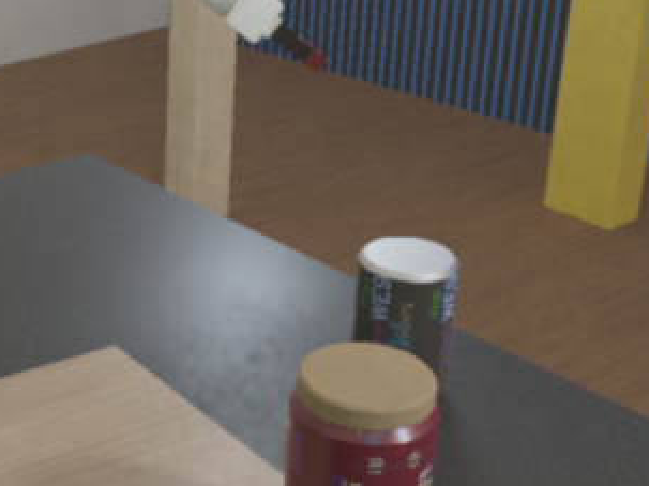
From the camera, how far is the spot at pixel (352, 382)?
80.2 centimeters
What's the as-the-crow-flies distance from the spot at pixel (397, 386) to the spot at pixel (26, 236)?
59.6 centimeters
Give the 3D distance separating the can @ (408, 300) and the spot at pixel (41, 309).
32.8 centimeters
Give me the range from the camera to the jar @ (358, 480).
79.0 centimeters
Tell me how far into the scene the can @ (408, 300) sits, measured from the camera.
102.6 centimeters
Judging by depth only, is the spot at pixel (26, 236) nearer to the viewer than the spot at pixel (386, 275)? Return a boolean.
false
